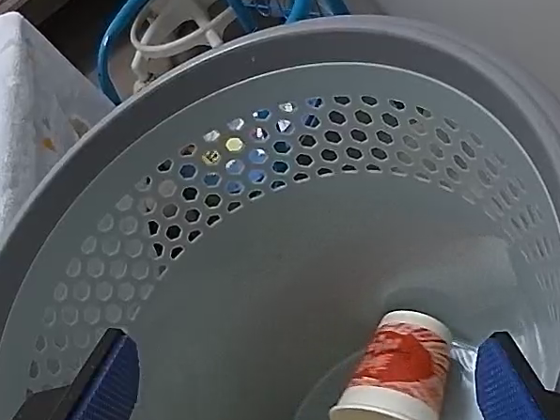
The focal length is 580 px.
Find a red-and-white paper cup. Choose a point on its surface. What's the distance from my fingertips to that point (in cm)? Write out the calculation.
Where the fingertips would meet: at (313, 350), depth ≈ 12.9 cm
Red-and-white paper cup: at (388, 407), depth ≈ 33.1 cm
Forward = object depth - fingertip depth = 33.1 - 12.9 = 20.2 cm
Right of the fingertips ≈ 4.7 cm
Down from the fingertips ≈ 9.4 cm
Distance = √(forward² + right² + down²) = √(20.2² + 4.7² + 9.4²) = 22.8 cm
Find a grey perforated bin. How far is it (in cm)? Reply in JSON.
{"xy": [315, 178], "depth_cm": 30.7}
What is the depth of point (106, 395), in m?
0.097
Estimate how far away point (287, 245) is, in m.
0.341
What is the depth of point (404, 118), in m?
0.251
